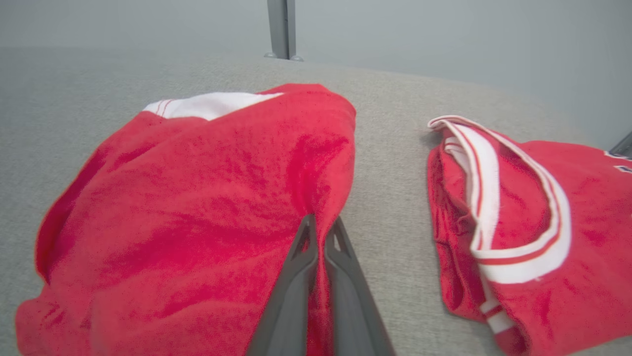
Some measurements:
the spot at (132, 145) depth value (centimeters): 13.4
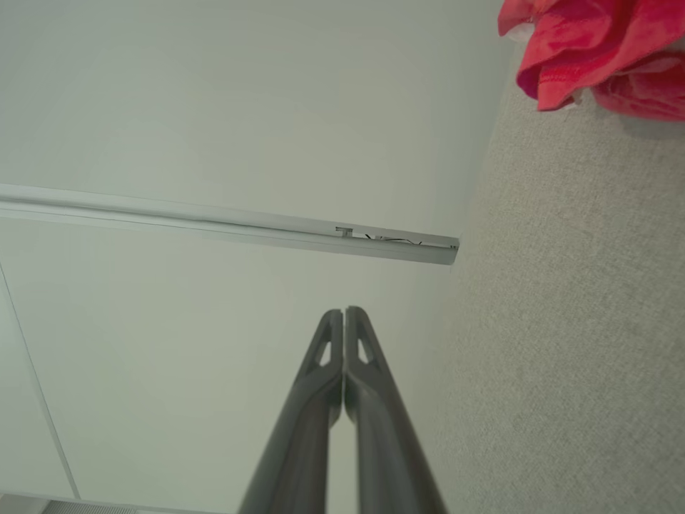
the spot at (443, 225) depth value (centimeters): 75.7
